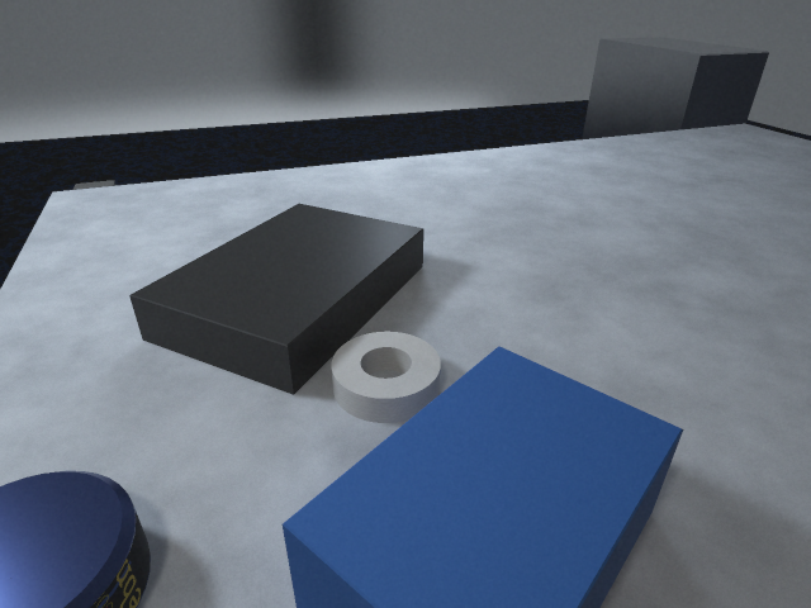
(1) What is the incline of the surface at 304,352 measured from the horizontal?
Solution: 90°.
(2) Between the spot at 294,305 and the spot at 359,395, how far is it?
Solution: 8.3 cm.
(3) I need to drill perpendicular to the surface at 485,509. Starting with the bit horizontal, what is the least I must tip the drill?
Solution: 90°.
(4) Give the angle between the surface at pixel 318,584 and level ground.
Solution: 90°.
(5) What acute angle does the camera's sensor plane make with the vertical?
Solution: 31°.
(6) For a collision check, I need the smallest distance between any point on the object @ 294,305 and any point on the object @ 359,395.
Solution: 1.3 cm.
